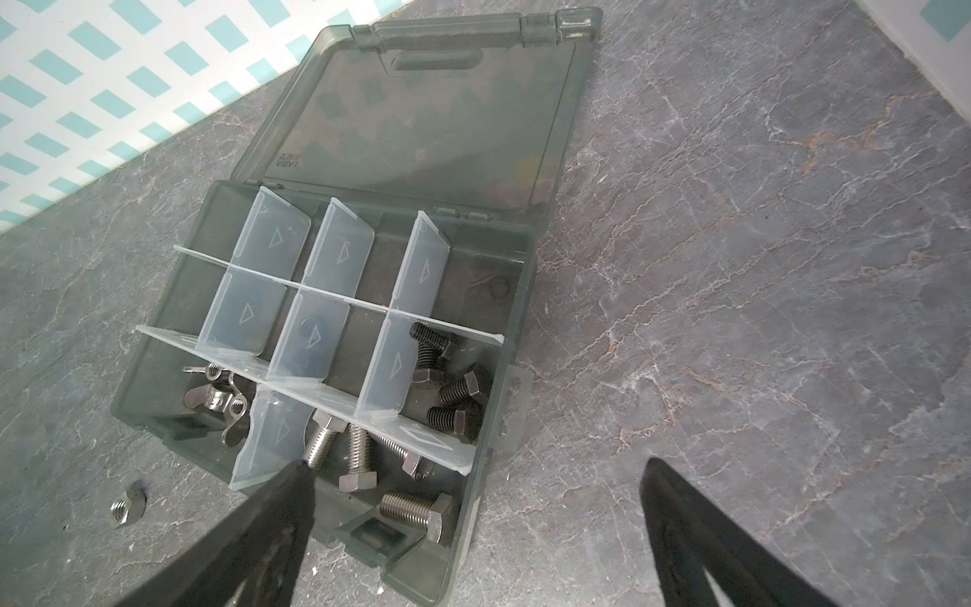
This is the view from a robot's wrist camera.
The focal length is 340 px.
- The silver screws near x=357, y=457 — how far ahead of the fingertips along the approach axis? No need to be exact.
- About 10 centimeters.
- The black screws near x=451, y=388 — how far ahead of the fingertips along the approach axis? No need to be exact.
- About 11 centimeters.
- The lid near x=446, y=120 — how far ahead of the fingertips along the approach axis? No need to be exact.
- About 28 centimeters.
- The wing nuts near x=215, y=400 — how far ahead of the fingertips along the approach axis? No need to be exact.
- About 15 centimeters.
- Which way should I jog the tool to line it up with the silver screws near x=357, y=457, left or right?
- Left.
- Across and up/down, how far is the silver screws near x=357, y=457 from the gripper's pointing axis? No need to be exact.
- 8 centimeters to the left, then 11 centimeters down.
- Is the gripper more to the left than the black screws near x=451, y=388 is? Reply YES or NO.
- NO.
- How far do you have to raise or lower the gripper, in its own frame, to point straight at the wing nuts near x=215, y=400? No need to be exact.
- Go 11 centimeters down.
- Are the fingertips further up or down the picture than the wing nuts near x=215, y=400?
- In the picture, the fingertips appear further down.
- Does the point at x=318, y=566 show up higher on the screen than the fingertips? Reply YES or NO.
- NO.
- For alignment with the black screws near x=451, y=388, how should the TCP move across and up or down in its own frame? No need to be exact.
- 1 centimeter to the left, then 7 centimeters down.
